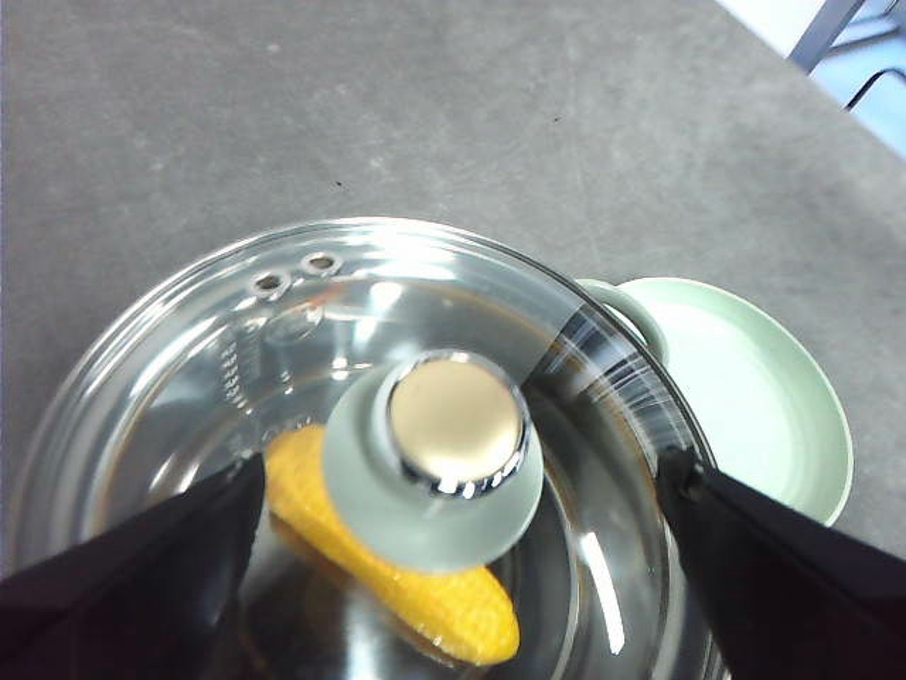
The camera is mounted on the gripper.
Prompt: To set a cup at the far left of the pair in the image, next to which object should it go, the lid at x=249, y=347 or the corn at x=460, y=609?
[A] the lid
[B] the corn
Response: [A] the lid

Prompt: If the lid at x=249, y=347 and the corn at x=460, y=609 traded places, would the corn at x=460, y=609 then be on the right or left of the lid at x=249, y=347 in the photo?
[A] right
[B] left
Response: [B] left

